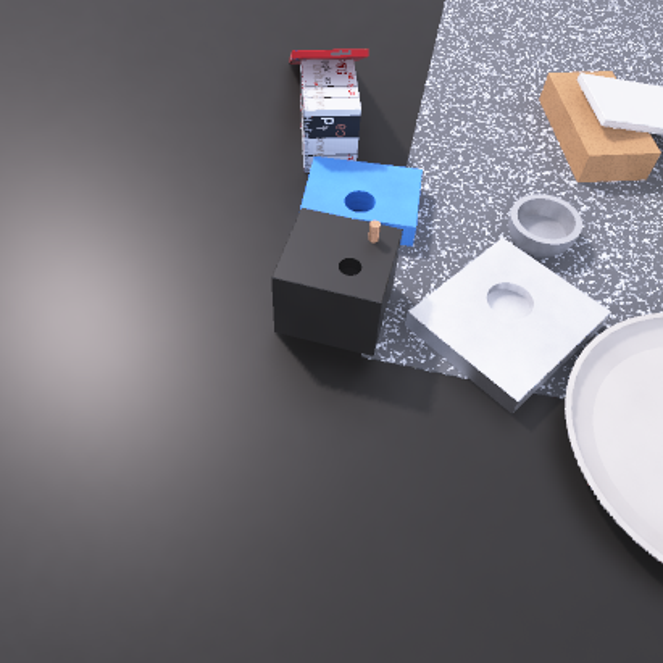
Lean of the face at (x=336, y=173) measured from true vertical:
90 deg
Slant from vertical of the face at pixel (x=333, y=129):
0 deg
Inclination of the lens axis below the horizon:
55 deg
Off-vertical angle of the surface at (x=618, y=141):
90 deg
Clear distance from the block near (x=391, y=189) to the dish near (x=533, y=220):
6.7 cm
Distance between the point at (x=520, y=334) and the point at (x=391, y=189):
14.9 cm
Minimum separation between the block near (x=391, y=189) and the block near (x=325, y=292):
3.2 cm
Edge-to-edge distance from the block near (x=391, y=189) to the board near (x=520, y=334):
4.5 cm
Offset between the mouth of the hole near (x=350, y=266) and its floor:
0.9 cm
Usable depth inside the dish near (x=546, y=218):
1.5 cm
